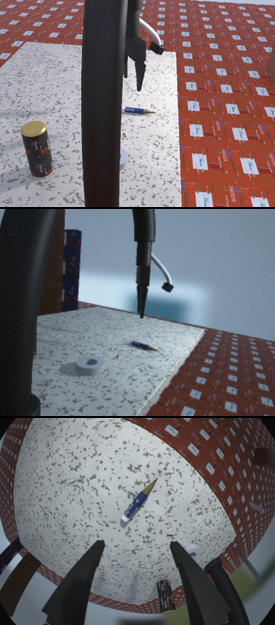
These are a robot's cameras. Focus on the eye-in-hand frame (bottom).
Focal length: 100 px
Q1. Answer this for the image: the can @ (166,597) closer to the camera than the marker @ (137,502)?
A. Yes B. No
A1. B

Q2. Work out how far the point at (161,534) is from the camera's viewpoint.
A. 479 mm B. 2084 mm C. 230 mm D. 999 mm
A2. C

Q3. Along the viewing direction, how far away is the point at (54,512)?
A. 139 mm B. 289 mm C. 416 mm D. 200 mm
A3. D

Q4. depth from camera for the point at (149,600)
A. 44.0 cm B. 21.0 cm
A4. A

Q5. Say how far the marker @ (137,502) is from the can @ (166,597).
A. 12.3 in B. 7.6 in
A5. A

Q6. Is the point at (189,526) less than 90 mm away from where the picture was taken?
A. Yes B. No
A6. B

